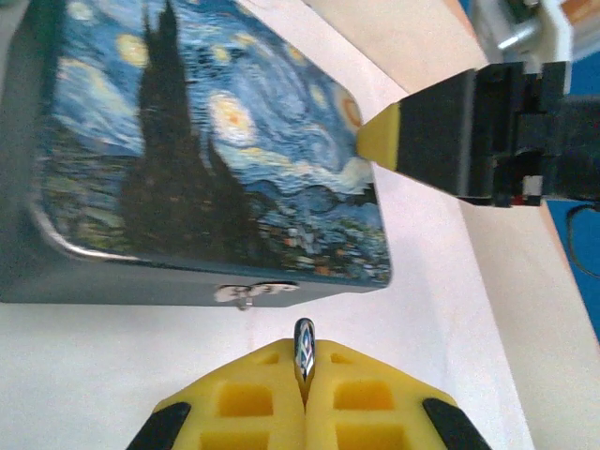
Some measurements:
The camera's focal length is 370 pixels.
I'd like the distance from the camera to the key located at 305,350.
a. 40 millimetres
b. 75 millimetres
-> b
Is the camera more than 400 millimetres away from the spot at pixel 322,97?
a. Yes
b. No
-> b
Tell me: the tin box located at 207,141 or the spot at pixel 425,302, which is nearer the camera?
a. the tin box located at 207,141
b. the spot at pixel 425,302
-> a
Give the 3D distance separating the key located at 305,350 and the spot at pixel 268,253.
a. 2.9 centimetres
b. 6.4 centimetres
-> b
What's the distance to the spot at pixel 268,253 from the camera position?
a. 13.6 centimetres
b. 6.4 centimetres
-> a
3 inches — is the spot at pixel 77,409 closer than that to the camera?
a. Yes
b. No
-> b
